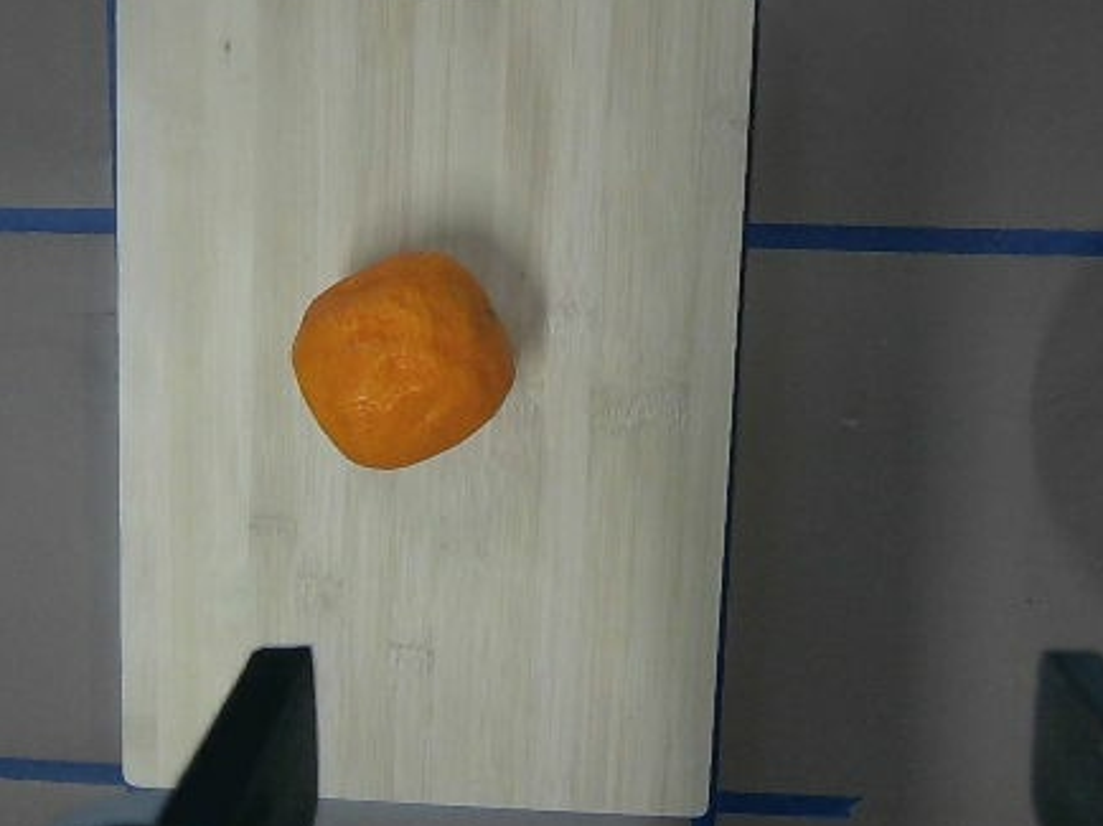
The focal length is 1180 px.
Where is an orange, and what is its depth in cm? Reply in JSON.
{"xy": [407, 362], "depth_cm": 39.3}
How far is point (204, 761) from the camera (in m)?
0.120
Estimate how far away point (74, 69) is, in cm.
46.3
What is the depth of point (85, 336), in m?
0.478
